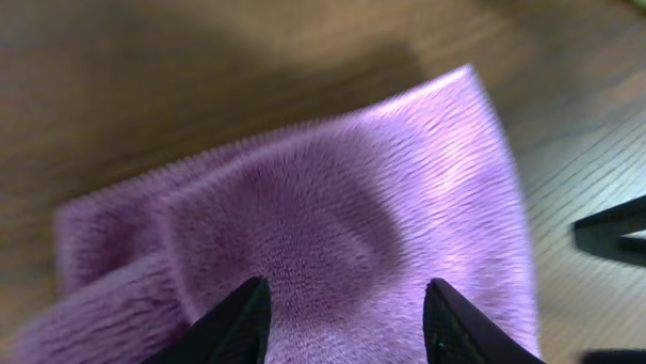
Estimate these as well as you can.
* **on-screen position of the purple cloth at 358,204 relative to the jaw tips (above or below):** above
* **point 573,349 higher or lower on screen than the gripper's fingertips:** lower
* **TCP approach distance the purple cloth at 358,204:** 4 centimeters
